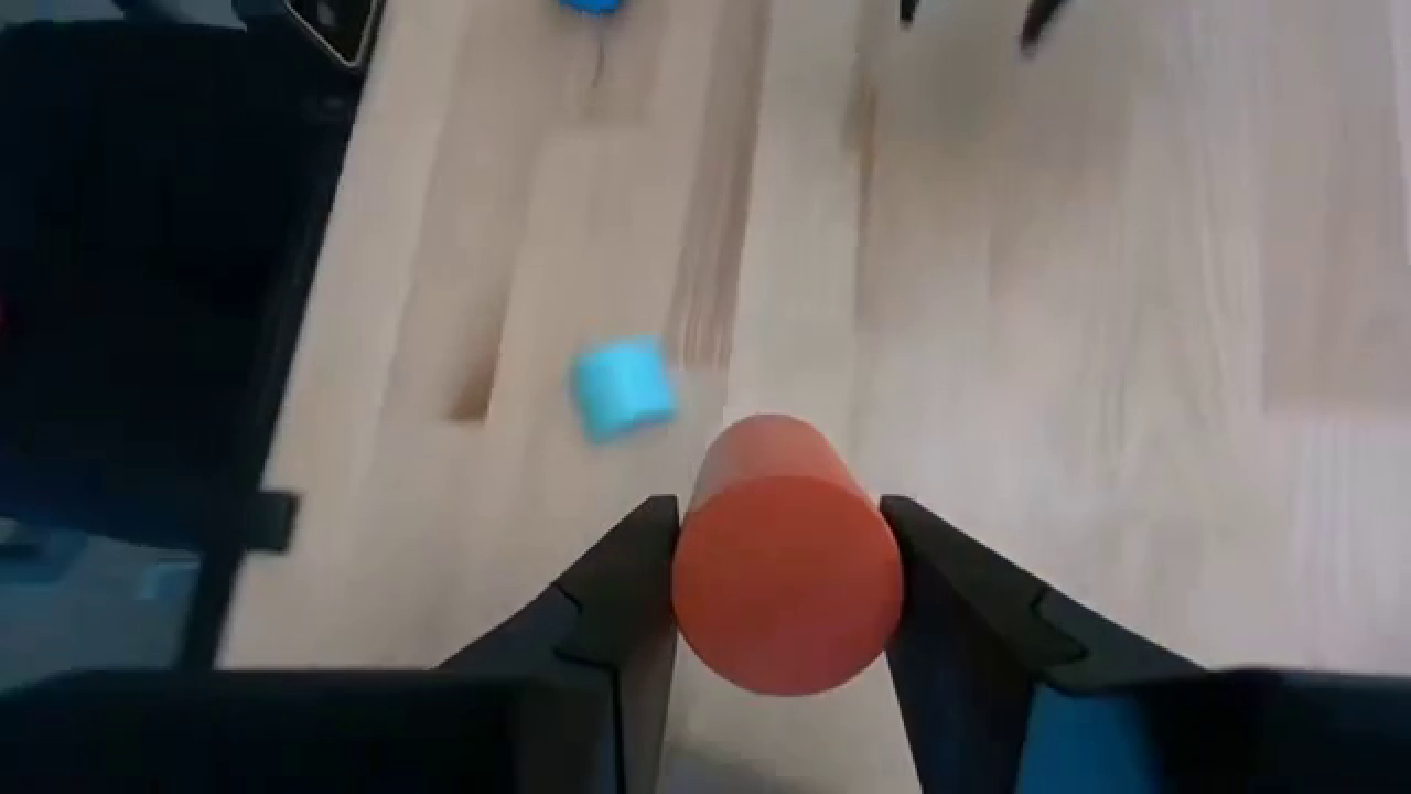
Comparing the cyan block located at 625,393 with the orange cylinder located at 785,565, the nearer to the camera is the orange cylinder.
